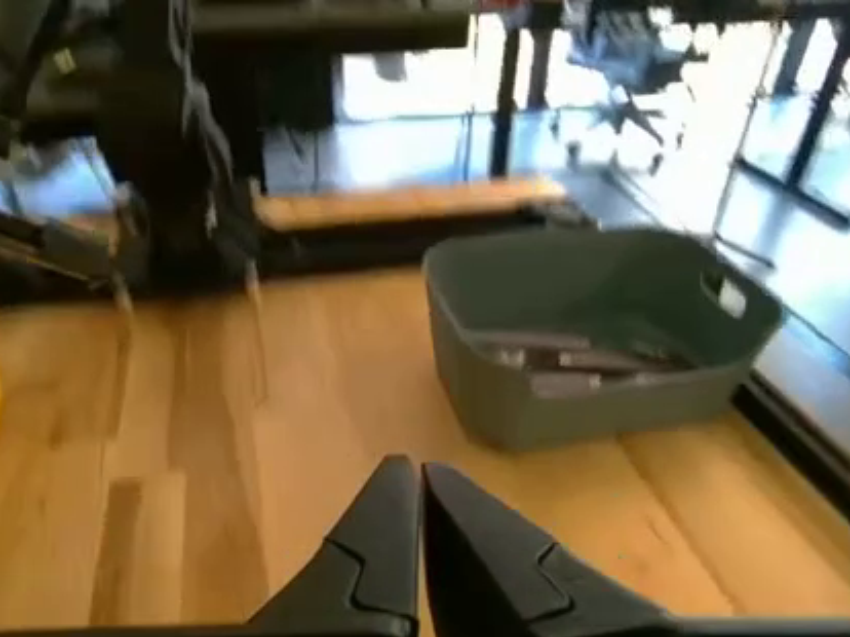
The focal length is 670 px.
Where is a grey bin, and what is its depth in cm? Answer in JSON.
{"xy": [557, 280], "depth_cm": 49.6}
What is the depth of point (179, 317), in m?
0.541
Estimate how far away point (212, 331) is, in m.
0.524
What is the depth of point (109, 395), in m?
0.460
